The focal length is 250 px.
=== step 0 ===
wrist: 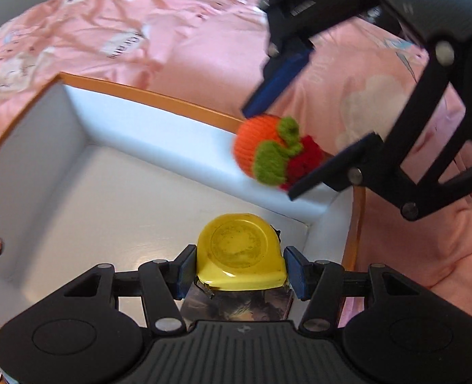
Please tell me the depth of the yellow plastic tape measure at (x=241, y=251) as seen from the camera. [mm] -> 133
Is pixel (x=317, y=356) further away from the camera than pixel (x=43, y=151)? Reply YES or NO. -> NO
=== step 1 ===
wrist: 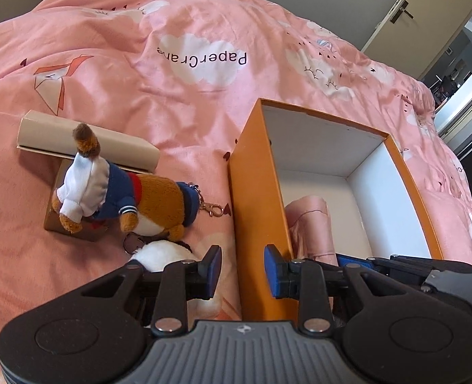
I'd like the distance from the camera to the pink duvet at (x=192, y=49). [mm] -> 392
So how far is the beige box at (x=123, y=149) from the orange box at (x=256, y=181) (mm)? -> 136
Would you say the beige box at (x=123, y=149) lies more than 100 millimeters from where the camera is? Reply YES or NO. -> YES
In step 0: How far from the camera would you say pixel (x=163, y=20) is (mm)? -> 405
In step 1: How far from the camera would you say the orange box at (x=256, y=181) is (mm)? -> 230
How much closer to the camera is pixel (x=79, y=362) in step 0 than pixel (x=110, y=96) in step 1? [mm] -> 232
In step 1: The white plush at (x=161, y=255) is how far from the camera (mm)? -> 173
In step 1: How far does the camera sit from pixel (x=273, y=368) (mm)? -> 46
